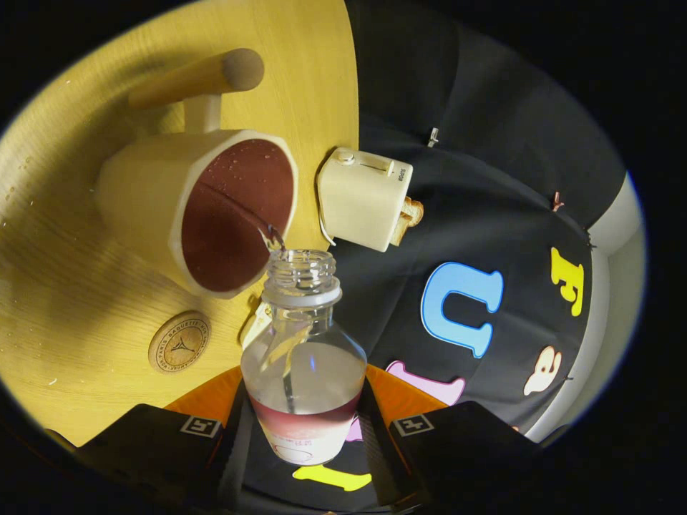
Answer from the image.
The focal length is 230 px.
the surface at (236, 418) z-depth ... 0.07 meters
bottle visible ... yes
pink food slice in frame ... no
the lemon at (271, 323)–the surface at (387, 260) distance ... not in the image
